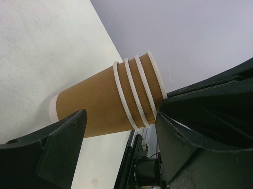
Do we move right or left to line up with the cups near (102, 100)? left
